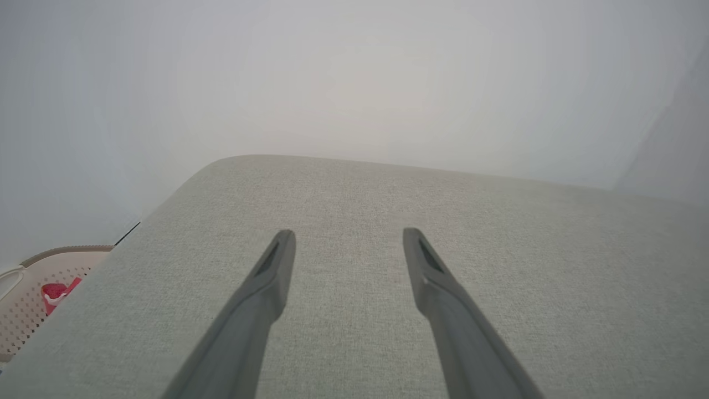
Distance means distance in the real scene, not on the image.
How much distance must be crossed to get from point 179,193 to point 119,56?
433 millimetres

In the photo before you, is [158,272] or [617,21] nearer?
[158,272]

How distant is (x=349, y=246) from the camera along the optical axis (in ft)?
0.977

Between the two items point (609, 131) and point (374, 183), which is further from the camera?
point (609, 131)

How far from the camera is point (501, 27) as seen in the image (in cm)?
53.9

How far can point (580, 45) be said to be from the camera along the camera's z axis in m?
0.555

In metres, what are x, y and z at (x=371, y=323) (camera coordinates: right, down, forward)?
(0.016, 0.112, 0.230)

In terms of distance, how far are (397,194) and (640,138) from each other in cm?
74.0

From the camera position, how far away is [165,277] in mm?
254

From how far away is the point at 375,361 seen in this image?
208 mm

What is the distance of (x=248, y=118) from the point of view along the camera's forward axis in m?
0.638

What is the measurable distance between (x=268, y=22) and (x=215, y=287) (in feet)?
1.696

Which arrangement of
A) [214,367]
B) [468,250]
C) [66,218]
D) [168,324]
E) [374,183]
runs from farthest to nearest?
[66,218]
[374,183]
[468,250]
[168,324]
[214,367]

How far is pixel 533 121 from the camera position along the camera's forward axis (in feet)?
2.103

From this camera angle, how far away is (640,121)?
63.9cm

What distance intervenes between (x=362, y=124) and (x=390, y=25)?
21.0cm

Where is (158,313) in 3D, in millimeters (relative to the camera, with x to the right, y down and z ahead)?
(-164, 102, 223)

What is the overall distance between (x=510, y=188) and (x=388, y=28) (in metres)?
0.387

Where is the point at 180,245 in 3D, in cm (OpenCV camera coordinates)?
(-18.6, 5.8, 29.1)

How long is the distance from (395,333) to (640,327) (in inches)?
9.29

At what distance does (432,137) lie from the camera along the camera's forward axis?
0.659 m

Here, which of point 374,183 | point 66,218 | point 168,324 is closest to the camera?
point 168,324

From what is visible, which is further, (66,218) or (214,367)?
(66,218)
